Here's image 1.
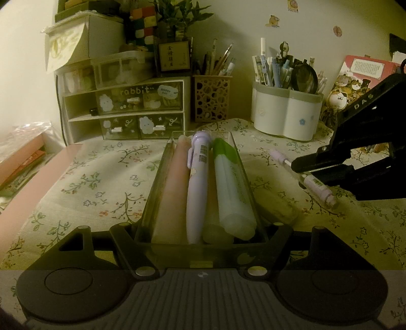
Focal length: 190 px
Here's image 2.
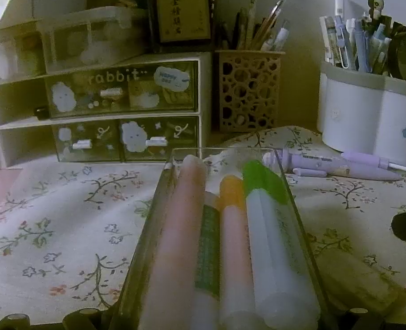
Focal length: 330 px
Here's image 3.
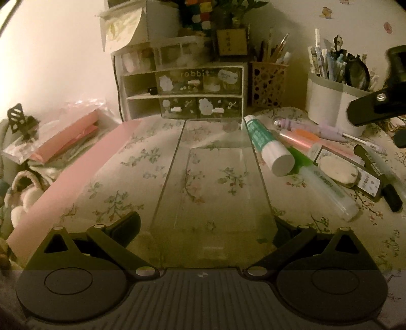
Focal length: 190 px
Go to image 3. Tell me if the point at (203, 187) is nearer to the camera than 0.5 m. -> Yep.
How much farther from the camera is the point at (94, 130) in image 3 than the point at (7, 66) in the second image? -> 0.222 m.
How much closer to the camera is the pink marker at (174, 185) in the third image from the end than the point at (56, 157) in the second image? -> 0.207 m.
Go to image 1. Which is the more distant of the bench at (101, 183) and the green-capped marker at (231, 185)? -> The bench.
